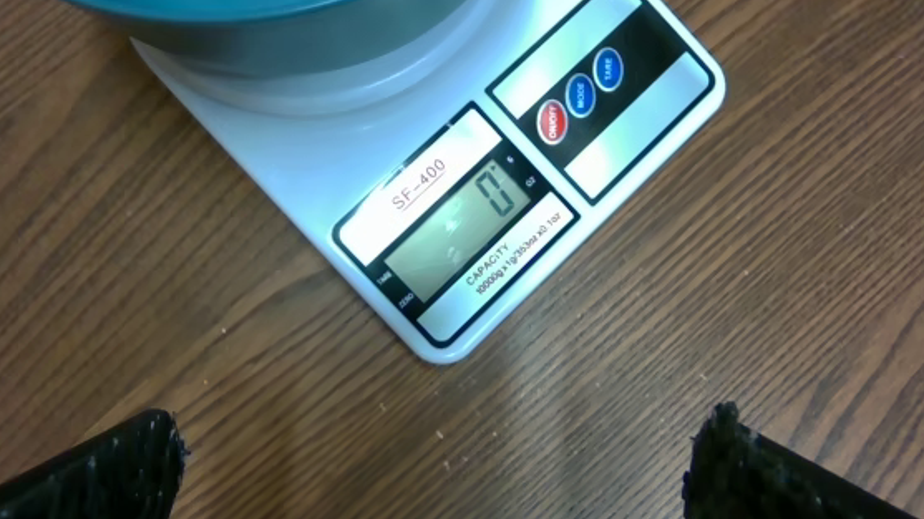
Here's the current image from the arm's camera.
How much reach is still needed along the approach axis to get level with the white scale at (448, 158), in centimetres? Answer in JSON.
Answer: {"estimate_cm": 10.8}
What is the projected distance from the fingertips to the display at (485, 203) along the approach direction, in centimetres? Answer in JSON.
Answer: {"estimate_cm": 10.2}
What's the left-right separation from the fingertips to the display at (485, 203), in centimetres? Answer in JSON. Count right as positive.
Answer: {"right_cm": 1.4}
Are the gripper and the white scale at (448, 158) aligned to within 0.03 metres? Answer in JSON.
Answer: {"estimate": true}
